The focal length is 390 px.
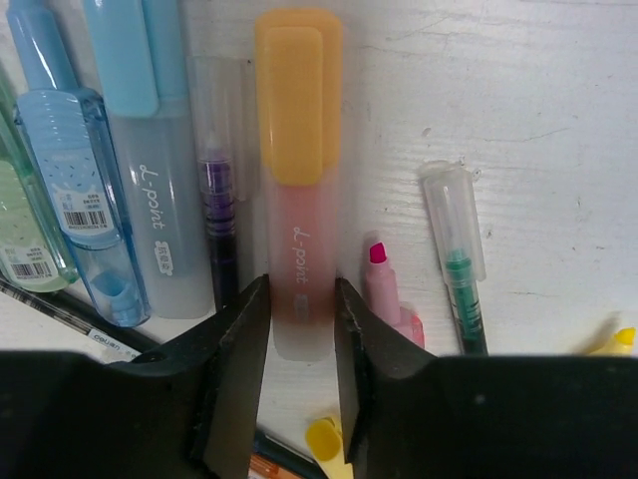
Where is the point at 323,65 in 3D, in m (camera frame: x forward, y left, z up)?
(0.100, -0.001, 0.047)

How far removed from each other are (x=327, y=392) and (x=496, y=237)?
98 mm

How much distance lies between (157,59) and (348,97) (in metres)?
0.054

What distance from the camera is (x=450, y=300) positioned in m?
0.150

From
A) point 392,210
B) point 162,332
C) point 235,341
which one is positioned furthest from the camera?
point 162,332

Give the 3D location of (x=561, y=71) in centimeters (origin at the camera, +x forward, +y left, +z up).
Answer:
(11.2, -7.1, 5.1)

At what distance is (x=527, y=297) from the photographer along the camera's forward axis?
0.148 metres

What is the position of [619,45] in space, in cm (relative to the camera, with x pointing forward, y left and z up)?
(10.9, -8.5, 5.6)

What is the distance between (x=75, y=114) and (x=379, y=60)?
0.089 meters

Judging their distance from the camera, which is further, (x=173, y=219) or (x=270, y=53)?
(x=173, y=219)

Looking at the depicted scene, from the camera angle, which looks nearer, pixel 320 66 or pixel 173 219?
pixel 320 66

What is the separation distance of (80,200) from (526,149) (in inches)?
5.57

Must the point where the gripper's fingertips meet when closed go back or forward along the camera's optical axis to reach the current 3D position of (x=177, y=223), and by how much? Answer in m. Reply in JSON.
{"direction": "back", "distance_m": 0.024}

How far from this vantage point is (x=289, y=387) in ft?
0.568

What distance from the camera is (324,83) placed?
102 mm

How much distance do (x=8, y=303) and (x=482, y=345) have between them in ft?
0.625

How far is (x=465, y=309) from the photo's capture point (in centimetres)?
14.4

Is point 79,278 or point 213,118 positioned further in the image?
point 79,278

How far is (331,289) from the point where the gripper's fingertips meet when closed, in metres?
0.015

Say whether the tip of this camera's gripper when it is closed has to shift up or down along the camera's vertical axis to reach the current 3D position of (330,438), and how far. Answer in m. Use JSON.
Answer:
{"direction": "down", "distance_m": 0.070}

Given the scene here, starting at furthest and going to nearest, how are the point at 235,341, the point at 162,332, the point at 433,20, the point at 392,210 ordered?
the point at 162,332, the point at 392,210, the point at 433,20, the point at 235,341

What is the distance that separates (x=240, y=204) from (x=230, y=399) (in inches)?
2.70

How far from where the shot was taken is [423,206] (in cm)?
13.3

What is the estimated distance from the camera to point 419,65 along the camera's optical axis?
11.3cm

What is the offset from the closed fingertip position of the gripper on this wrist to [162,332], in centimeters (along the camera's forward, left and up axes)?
(1.1, 5.8, -1.9)

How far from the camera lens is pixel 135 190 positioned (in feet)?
0.400

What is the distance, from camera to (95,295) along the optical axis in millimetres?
141
